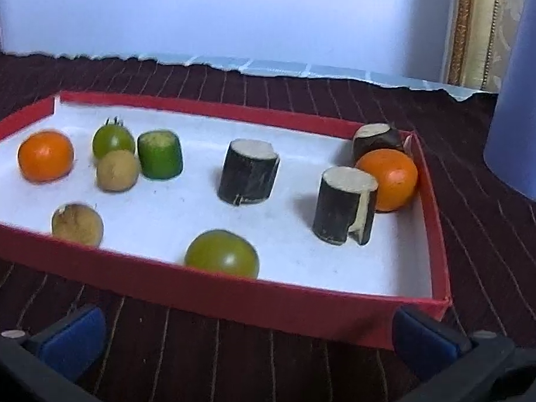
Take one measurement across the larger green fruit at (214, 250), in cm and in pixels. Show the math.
Physical span ≈ 3.2 cm
Edges: (189, 246), (258, 258)
Span in pixels = √((258 − 189)² + (258 − 246)²) = 70 px
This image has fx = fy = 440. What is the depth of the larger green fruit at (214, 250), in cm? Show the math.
Distance from the camera = focal length × physical span ÷ span in pixels = 440 × 3.2 ÷ 70 = 20.1 cm
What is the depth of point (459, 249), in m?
0.24
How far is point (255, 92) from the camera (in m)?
0.49
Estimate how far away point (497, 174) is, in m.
0.34
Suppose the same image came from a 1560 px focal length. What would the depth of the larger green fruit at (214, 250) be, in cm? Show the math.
Distance from the camera = focal length × physical span ÷ span in pixels = 1560 × 3.2 ÷ 70 = 71.3 cm
